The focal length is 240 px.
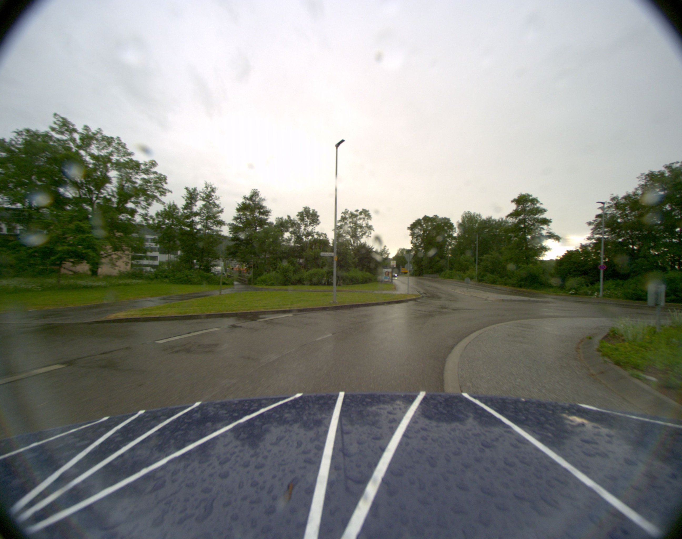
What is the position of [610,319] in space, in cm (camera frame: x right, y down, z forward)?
(1193, 209, 1065)

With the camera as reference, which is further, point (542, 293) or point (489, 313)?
point (542, 293)

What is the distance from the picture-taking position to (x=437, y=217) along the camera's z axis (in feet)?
230

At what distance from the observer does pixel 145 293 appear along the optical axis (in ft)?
56.5

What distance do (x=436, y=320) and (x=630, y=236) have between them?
24.6m

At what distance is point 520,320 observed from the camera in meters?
9.80

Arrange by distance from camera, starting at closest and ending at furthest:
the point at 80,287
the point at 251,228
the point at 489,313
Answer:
1. the point at 489,313
2. the point at 80,287
3. the point at 251,228

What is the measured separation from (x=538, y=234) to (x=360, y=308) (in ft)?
92.7

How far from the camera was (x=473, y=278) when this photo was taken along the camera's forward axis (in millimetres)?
42882

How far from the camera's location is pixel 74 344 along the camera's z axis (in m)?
5.94

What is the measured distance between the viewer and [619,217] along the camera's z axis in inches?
895

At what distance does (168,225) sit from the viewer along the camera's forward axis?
1316 inches

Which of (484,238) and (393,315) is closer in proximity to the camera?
(393,315)

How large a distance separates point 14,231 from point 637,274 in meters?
70.1

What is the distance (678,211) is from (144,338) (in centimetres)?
3420

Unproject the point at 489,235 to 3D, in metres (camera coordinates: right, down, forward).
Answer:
(38.05, -9.45, 61.79)

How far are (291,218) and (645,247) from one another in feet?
150

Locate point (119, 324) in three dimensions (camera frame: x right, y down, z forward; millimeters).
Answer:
(-7524, 1774, 8085)

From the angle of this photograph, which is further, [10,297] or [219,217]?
[219,217]

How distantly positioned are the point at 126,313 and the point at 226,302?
432 cm

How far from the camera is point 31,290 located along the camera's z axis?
48.2ft

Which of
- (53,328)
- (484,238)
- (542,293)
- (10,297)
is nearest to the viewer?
(53,328)

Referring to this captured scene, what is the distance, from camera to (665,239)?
61.6ft
